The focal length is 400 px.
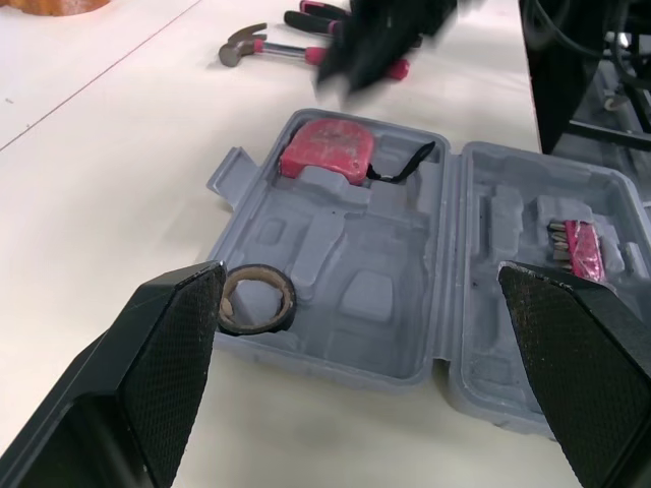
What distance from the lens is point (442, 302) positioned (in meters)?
0.201

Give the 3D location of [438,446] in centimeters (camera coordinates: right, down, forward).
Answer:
(5.0, 8.9, 17.3)

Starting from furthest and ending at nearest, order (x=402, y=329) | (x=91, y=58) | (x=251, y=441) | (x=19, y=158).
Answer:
(x=91, y=58) > (x=19, y=158) > (x=402, y=329) > (x=251, y=441)

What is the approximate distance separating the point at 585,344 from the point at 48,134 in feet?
1.215

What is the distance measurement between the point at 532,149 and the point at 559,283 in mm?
288

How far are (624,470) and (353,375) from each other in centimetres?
12.0

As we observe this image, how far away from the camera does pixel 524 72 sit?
1.369ft

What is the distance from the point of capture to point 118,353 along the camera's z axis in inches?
2.37

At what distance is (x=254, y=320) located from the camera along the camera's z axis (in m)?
0.200

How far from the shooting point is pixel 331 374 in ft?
0.583

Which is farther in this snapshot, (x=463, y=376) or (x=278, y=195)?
(x=278, y=195)

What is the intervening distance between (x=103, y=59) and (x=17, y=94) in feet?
0.276

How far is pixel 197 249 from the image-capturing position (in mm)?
239

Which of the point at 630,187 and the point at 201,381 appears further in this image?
the point at 630,187

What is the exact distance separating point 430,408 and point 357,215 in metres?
0.122

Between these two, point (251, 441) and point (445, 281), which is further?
point (445, 281)

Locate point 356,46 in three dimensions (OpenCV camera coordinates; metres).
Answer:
(0.018, -0.112, 0.224)

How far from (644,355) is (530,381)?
33 millimetres

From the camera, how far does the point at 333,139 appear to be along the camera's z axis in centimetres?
27.9

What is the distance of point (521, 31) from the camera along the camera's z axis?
1.603ft

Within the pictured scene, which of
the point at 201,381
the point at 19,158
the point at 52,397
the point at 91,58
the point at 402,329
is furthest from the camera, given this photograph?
the point at 91,58

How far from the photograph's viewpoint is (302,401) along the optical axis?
0.600ft

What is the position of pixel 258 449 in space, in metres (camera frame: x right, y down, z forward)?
(-0.028, 0.087, 0.169)
